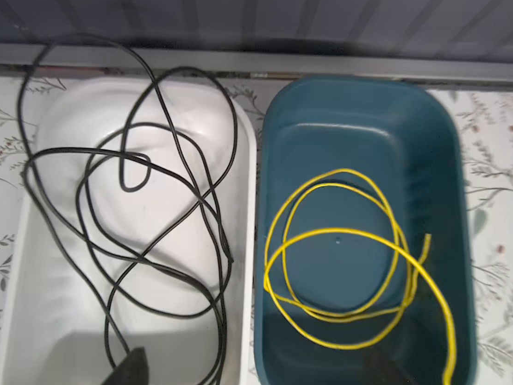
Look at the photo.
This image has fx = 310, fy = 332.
[request] With the blue tub at x=455, y=196 as the reference, is the white tub at x=40, y=341 to its left or right in the image?
[reply] Left
[request] Which direction on screen, down or up, brings the blue tub at x=455, y=196 to the white tub at x=40, y=341?
[reply] Down
